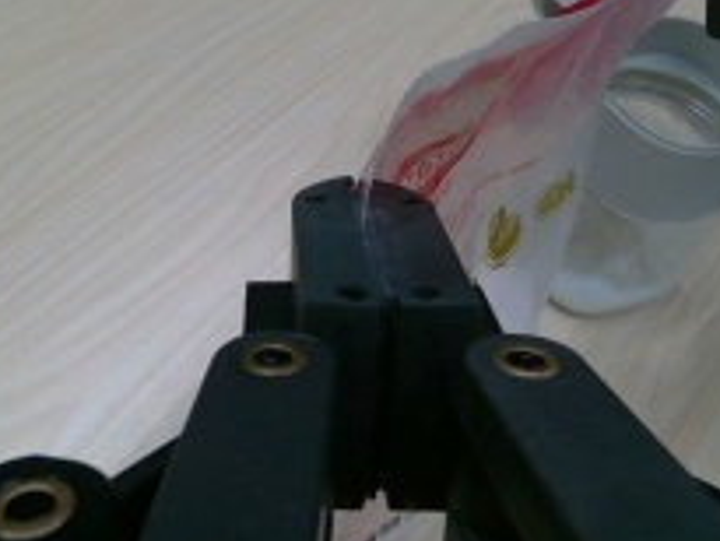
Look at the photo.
I want to know how far pixel (686, 461) is from pixel (577, 286). I need it in centimeters. Leave out the unit.
8.1
How far does the camera sit from pixel (114, 237) in centimeters? Leave out the unit.
33.8
distance pixel (630, 518) and pixel (651, 258)
I need it in centimeters. Leave out the unit.
28.2
Which one is deeper in the image, pixel (72, 145) or pixel (651, 258)?
pixel (72, 145)
Kindly provide the distance between pixel (72, 145) and pixel (321, 149). I need it in centimeters. Leave out the unit.
12.5
What's the depth to pixel (577, 286) in centimeters? Leave out the unit.
33.7
Is it pixel (630, 518) or pixel (686, 461) that's farther from the camera?
pixel (686, 461)
